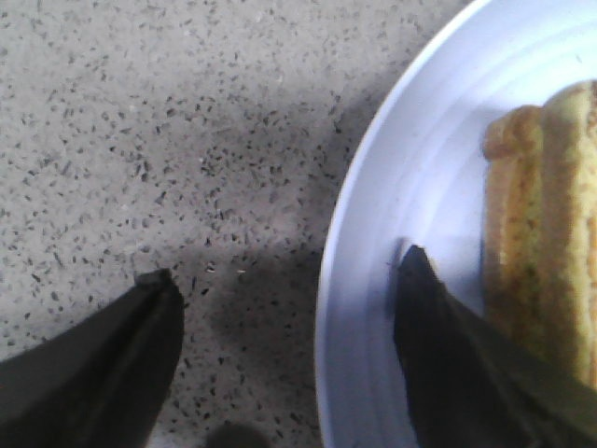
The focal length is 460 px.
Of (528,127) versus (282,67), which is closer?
(528,127)

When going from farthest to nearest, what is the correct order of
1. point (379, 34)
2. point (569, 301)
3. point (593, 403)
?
point (379, 34), point (569, 301), point (593, 403)

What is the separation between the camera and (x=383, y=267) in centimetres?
13.3

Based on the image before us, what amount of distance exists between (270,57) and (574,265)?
10.3 centimetres

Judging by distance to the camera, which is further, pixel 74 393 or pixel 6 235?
pixel 6 235

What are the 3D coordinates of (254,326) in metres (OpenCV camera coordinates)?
(-0.013, 0.037, 0.137)

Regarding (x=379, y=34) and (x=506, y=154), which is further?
(x=379, y=34)

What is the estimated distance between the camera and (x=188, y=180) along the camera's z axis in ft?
0.465

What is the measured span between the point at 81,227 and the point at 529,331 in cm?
12.8

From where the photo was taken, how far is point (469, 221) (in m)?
0.140

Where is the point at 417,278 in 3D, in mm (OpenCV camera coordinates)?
(28, 18, 107)

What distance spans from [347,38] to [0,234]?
123 millimetres

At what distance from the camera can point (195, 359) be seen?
135 millimetres

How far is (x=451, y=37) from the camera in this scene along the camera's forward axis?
11.6cm

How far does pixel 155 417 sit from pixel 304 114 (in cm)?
9.3

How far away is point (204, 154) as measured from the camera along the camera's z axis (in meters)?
0.143

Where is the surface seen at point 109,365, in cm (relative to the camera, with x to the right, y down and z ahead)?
(-3.2, 2.7, 7.7)

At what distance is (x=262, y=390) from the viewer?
0.441 ft

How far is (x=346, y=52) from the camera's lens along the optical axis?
14.8cm

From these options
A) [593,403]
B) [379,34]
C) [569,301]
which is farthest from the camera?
[379,34]

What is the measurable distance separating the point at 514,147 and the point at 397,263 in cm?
4.5

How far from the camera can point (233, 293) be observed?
0.452 feet

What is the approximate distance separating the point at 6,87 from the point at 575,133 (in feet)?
0.525
